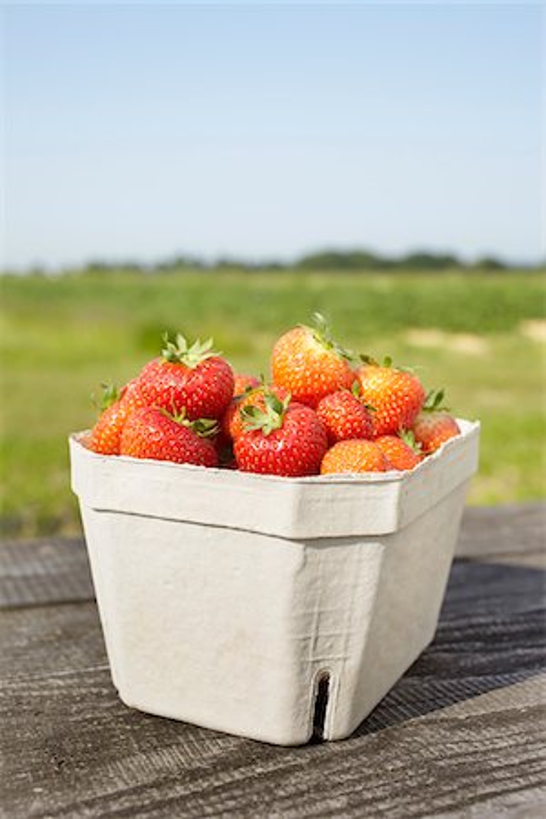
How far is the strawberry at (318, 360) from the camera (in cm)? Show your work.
Opposite edges: (287, 331), (328, 395)
Real span ≈ 2.9 cm
Apparent span = √((328 - 287)² + (395 - 331)²) = 76 px
Focal length ≈ 1660 px
Distance = focal length × real span / apparent span = 1660 × 2.9 / 76 = 63.3 cm
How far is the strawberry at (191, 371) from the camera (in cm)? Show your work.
Opposite edges: (136, 379), (234, 379)
Real span ≈ 3.7 cm
Apparent span = 234 - 136 = 98 px
Distance = focal length × real span / apparent span = 1660 × 3.7 / 98 = 62.7 cm
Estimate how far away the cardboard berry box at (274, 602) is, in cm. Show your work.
Opposite edges: (71, 467), (478, 467)
Real span ≈ 14.8 cm
Apparent span = 478 - 71 = 407 px
Distance = focal length × real span / apparent span = 1660 × 14.8 / 407 = 60.4 cm
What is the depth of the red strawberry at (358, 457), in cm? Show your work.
Opposite edges: (320, 466), (387, 464)
Real span ≈ 2.4 cm
Apparent span = √((387 - 320)² + (466 - 464)²) = 67 px
Distance = focal length × real span / apparent span = 1660 × 2.4 / 67 = 59.5 cm
